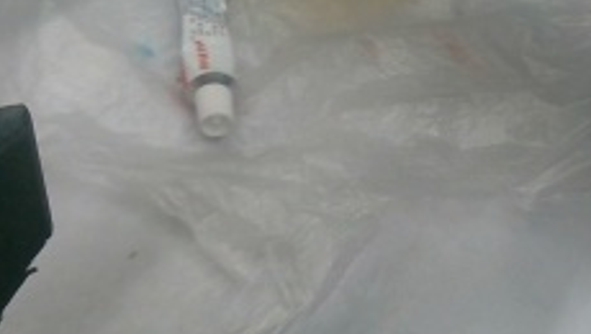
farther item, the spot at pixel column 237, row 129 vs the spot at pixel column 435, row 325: The spot at pixel column 237, row 129
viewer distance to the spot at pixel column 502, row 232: 0.218 m
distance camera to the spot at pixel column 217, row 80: 0.222 m
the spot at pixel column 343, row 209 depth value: 0.212 m
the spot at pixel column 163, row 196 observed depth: 0.202 m
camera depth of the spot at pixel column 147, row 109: 0.223 m
